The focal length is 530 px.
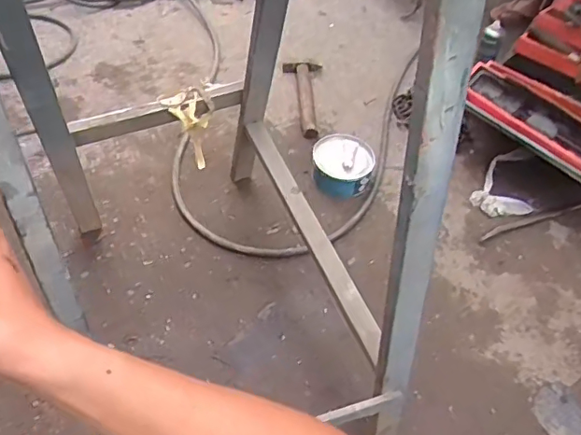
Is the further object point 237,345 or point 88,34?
point 88,34

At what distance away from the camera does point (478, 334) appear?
110.8 centimetres

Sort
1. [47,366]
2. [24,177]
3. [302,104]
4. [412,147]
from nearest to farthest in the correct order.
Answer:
1. [47,366]
2. [24,177]
3. [412,147]
4. [302,104]

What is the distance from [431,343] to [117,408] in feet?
2.743

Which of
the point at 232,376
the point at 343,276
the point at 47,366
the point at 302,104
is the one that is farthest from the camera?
the point at 302,104

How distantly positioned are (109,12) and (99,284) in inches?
41.55

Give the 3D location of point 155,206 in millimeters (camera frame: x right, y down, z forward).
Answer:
(-321, -26, 1271)

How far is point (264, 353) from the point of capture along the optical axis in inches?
41.58

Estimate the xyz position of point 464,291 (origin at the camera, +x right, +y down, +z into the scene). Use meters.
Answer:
(0.378, 0.161, 1.157)

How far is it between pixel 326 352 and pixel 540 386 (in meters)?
0.420

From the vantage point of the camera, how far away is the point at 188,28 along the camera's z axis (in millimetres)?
1709

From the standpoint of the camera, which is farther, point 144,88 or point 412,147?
point 144,88

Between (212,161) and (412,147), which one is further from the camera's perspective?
(212,161)

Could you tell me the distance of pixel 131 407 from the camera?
326 mm

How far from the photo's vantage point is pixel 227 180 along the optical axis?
51.84 inches

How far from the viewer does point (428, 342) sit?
3.456ft

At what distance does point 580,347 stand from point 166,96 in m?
0.979

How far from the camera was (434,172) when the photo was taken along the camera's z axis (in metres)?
0.565

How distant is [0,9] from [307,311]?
740mm

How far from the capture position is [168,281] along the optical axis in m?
1.138

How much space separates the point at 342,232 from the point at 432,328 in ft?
0.948

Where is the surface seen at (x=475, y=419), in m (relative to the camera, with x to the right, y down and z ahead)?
(0.343, 0.374, 0.988)

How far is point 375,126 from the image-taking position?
4.735 ft
